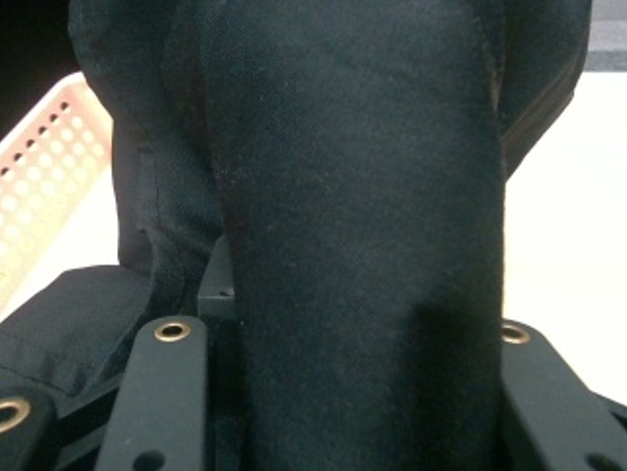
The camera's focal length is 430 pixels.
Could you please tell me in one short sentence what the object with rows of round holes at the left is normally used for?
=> It looks like a plastic basket, which is normally used for holding or carrying things.
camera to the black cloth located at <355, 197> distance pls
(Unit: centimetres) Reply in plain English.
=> That's 5.8 centimeters.
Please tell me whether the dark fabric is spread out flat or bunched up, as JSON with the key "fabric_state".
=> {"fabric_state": "bunched up"}
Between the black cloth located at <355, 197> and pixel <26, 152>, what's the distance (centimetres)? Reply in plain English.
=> ~33.4 centimeters
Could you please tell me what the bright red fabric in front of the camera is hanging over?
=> Sorry, the fabric is dark, not bright red.
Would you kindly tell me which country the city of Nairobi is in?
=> Kenya
